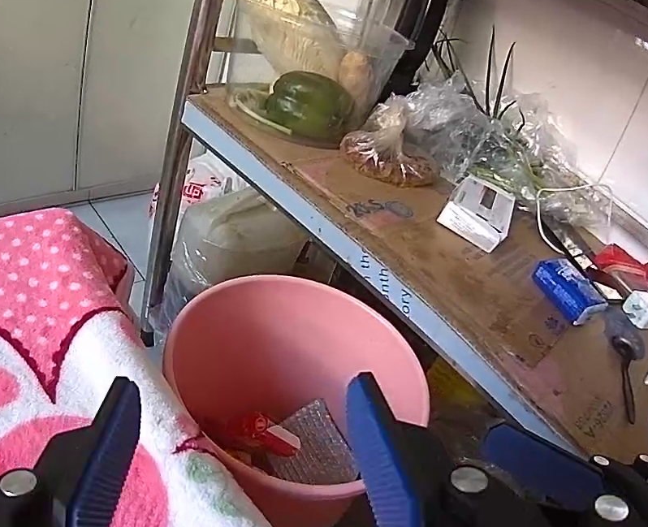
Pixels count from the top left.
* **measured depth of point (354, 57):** 585 mm.
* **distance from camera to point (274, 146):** 561 mm.
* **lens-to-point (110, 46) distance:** 945 mm.
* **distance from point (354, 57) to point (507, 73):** 293 mm.
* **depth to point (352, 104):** 594 mm.
